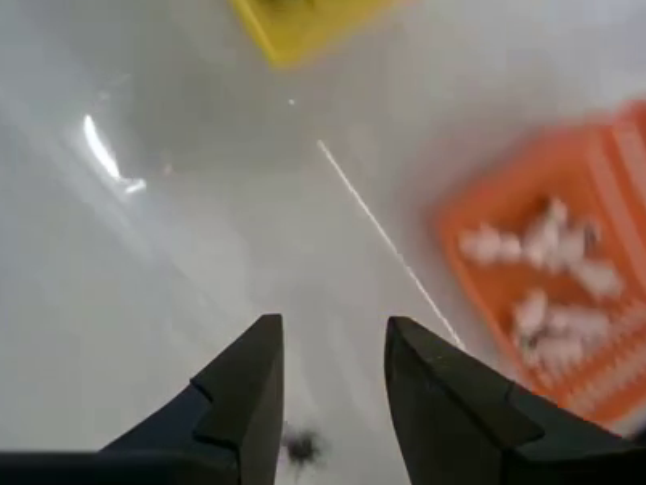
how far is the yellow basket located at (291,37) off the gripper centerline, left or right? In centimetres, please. About 1.2 cm left.
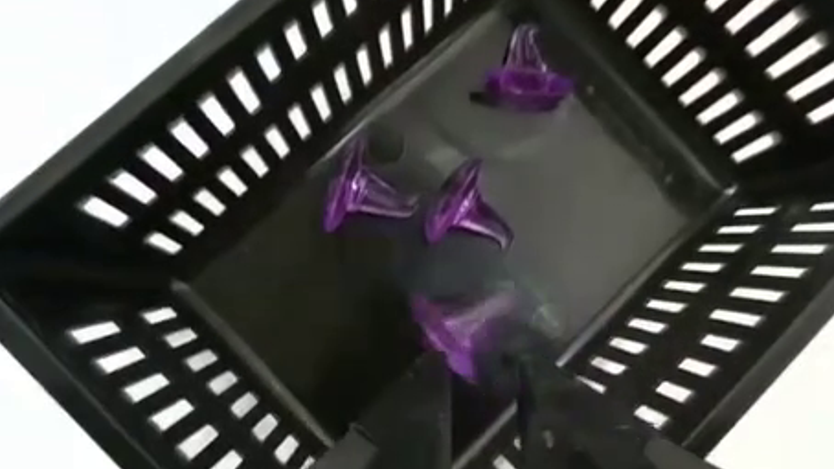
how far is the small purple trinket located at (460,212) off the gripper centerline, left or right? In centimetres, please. About 0.3 cm left.
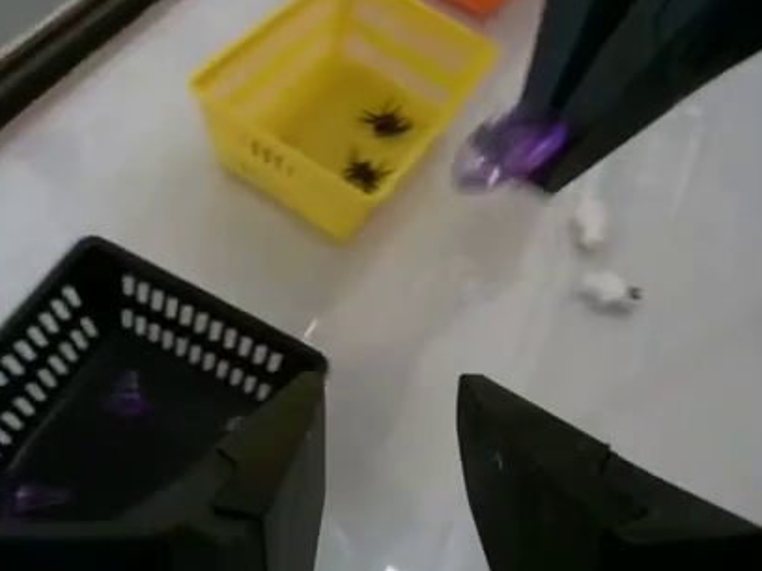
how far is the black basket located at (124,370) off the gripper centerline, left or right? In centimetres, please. About 10.6 cm left.
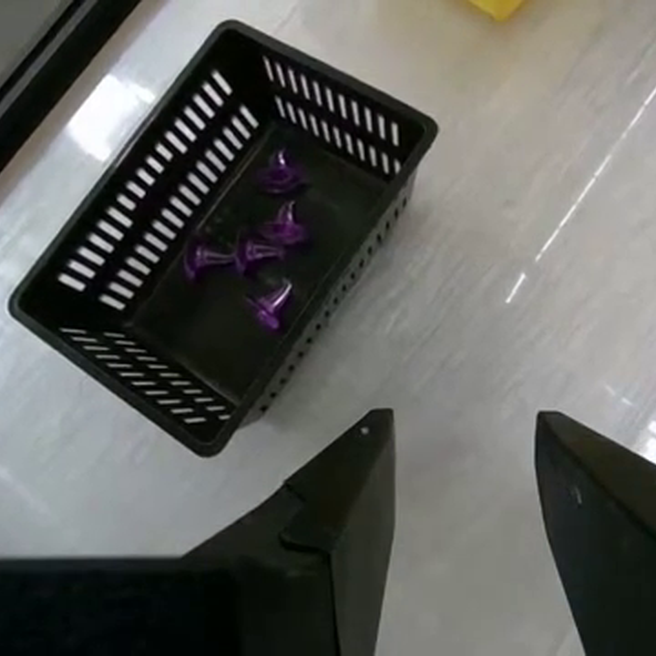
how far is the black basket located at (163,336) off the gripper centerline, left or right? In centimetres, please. About 12.9 cm left.
